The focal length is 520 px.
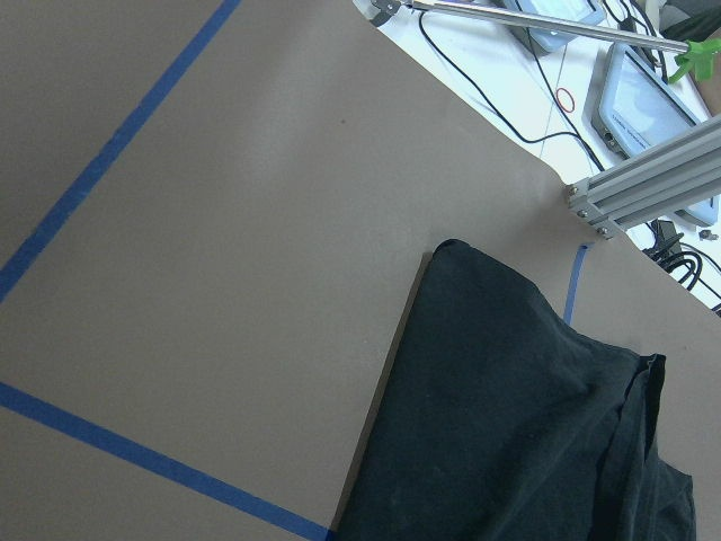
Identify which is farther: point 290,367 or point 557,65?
point 557,65

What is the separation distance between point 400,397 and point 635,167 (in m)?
0.317

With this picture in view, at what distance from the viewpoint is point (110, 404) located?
286 mm

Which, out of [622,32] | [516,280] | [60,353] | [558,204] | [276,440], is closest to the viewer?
[60,353]

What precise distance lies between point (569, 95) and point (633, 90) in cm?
14.8

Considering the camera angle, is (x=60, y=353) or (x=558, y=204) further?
(x=558, y=204)

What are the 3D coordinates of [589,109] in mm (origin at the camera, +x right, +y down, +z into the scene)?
(362, -259, 829)

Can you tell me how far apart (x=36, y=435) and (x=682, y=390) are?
1.958 feet

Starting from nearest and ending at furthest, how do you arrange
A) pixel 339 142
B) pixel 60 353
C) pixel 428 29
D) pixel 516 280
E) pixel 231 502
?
pixel 60 353, pixel 231 502, pixel 339 142, pixel 516 280, pixel 428 29

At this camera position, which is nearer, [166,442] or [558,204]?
[166,442]

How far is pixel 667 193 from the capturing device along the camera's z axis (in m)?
0.489

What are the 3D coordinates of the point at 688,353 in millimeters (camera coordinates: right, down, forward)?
(372, 91, 593)

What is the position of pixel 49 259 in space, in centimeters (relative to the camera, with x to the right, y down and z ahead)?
(-17.3, -0.8, 29.1)

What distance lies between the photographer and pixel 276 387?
337 millimetres

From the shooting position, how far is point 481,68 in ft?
2.352

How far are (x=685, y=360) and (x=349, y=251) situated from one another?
0.432m

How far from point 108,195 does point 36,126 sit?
5.6 centimetres

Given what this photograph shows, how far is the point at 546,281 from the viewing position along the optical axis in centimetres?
50.2

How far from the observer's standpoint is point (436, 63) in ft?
2.204

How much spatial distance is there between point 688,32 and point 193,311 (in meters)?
1.486

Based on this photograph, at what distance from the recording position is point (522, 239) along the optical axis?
0.500 metres

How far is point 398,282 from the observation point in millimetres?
411

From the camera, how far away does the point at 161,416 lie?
297 millimetres
